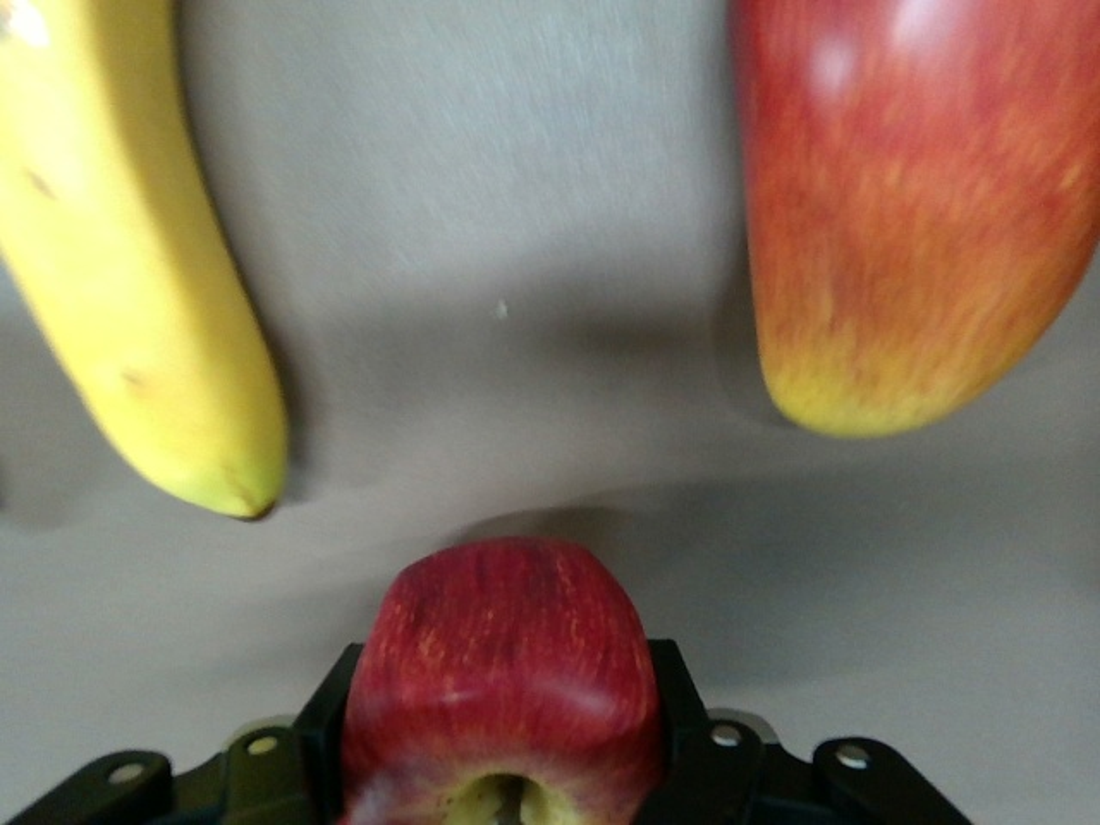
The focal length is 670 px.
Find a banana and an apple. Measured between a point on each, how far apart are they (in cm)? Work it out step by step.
Banana: at (112, 244), depth ≈ 12.8 cm
Apple: at (506, 703), depth ≈ 11.6 cm
Gap across the image ≈ 11.3 cm
Depth gap = 12.8 − 11.6 = 1.2 cm
Straight-line distance = √(gap across the image² + depth gap²) = √(11.3² + 1.2²) = 11.4 cm
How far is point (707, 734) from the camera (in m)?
0.113
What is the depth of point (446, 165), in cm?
15.2
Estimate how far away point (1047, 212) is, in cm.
9.9
